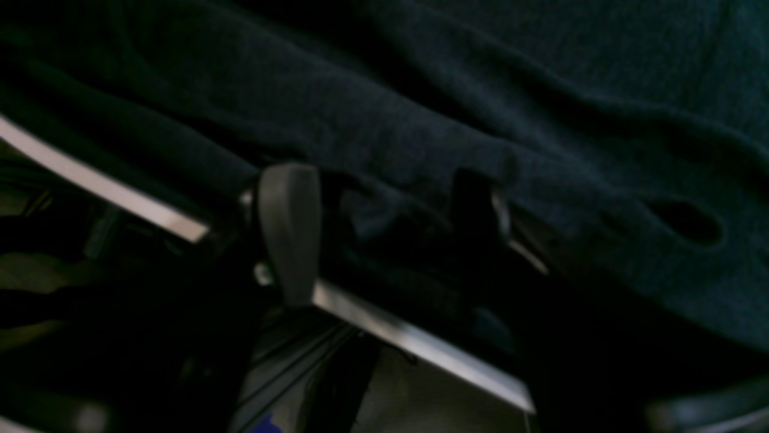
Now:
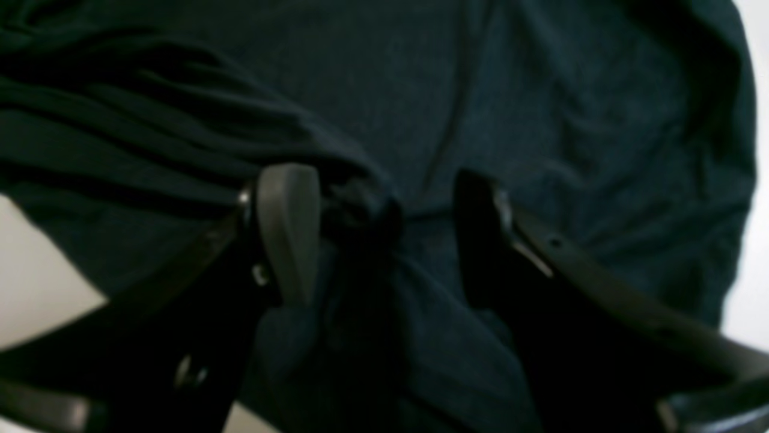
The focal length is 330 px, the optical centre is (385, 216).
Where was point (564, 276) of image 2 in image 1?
on the gripper
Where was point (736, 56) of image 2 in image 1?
out of view
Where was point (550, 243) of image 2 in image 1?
on the gripper
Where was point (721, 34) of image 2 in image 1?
out of view
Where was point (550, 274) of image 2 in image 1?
on the gripper
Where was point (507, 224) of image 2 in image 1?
on the gripper
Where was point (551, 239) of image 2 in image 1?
on the gripper
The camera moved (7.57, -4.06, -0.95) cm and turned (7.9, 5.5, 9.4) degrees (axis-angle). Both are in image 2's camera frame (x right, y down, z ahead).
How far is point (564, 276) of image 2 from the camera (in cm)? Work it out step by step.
Match in image 1: it moves with the camera, so can't triangulate
Depth by eye ≈ 6.4 cm
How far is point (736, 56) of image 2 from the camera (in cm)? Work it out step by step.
Match in image 1: out of view, so can't triangulate
Depth by eye ≈ 15.0 cm
